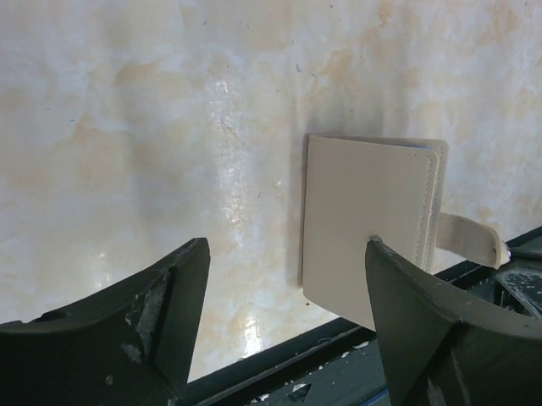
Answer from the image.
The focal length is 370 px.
<question>Camera-to-holder at (364,221) range?</question>
<answer>7.9 inches</answer>
<question>Give the depth of the surface at (450,266) relative to the camera.</question>
<answer>13.0 inches</answer>
<question>Would you say the surface at (386,310) sits under 2 inches away from the camera?</question>
<answer>nope</answer>
<question>Compute the norm of the vector from the holder at (364,221) to the surface at (114,98).</question>
<answer>5.4 inches</answer>
<question>What's the depth to the surface at (521,322)?</question>
<answer>2.7 inches</answer>
